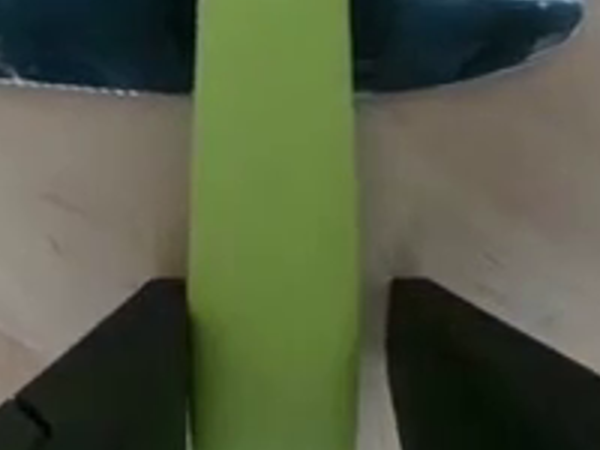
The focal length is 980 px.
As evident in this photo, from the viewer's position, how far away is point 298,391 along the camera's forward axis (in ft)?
0.295

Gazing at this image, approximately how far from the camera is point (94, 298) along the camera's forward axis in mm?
102

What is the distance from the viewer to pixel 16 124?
0.311 ft

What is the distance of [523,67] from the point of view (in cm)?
9.4

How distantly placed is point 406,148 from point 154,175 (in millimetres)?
25

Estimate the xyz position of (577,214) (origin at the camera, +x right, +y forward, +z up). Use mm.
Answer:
(27, 101, 1)

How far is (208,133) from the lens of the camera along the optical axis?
84 mm

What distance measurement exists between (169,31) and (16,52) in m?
0.015

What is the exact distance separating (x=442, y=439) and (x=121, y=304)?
1.31 inches

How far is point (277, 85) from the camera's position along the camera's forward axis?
0.083 meters

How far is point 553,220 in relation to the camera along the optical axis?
0.331ft

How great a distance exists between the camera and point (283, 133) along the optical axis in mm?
84

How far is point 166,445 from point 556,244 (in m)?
0.045

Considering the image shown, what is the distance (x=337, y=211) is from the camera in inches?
3.42

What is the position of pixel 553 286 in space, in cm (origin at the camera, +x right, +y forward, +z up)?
(2.5, 10.4, -0.6)

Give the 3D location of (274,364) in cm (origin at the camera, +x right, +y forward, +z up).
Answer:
(-0.3, 8.9, -1.2)

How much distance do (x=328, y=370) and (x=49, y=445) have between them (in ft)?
0.101

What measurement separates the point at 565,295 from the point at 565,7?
3.0cm
